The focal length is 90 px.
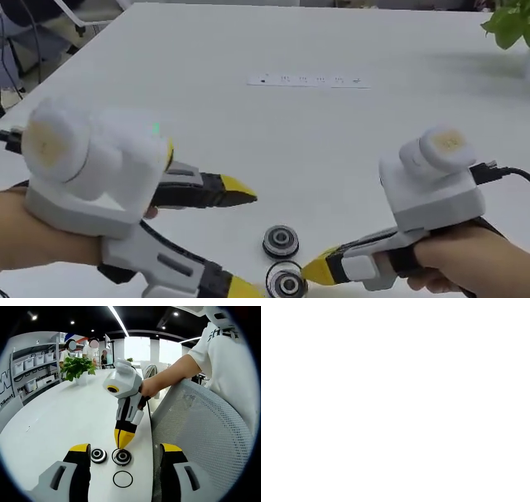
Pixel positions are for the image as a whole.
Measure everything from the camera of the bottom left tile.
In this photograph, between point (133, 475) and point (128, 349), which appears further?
point (128, 349)

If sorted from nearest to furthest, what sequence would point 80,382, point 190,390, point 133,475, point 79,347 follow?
point 133,475, point 190,390, point 80,382, point 79,347

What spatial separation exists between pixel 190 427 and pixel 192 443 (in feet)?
0.130

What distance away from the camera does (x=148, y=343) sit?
14.495ft

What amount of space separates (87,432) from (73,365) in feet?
2.102

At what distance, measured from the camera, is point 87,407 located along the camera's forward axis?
1.276 feet

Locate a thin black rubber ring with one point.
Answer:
(122, 479)

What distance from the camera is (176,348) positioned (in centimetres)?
420.6

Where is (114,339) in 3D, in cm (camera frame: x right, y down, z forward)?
(-94.7, -443.2, 446.9)

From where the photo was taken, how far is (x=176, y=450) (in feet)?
0.265

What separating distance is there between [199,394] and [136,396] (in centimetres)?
16.6

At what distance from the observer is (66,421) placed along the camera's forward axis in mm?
290

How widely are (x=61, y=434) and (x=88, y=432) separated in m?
0.111

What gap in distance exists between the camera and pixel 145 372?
96.9cm

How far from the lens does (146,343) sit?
14.594ft

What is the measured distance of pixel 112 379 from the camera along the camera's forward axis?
16.6cm

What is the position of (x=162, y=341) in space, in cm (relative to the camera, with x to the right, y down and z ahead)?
(220.5, -419.0, 420.1)

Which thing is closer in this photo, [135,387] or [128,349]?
[135,387]
